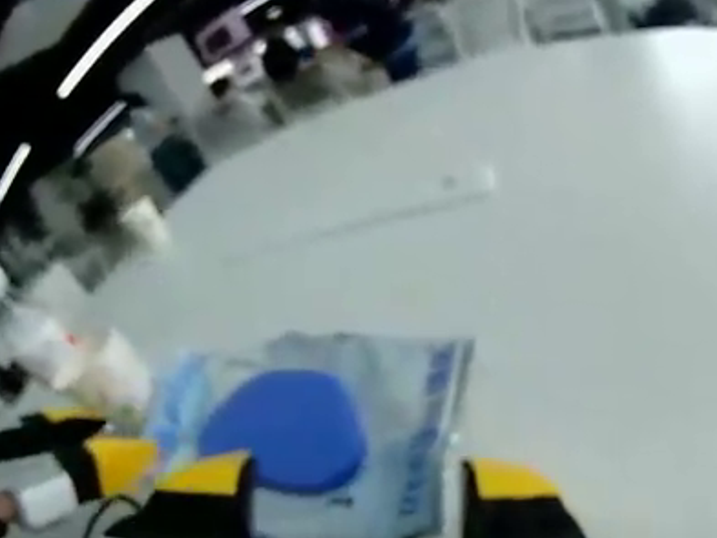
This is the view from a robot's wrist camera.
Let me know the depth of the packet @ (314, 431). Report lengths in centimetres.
18.4 centimetres
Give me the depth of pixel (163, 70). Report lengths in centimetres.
400.2 centimetres
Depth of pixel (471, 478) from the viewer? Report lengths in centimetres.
8.3 centimetres
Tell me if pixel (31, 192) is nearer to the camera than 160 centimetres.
no
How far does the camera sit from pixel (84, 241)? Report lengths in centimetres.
412.1 centimetres
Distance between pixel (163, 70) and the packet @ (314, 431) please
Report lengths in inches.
206.4 inches
